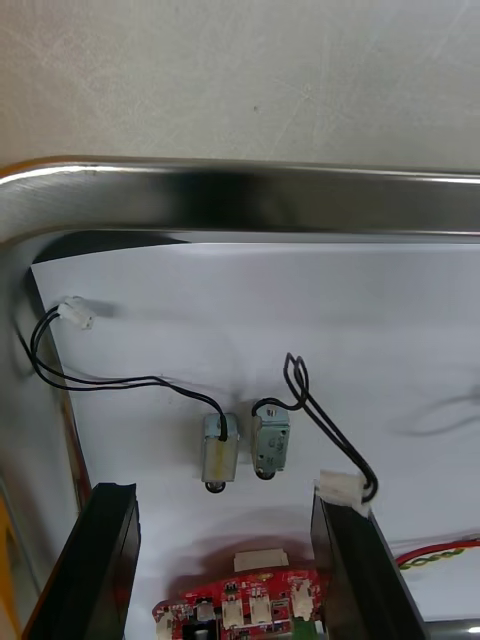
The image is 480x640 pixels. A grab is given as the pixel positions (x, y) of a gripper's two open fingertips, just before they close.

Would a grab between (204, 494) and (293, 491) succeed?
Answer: No

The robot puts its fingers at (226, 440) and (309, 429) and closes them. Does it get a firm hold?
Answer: Yes

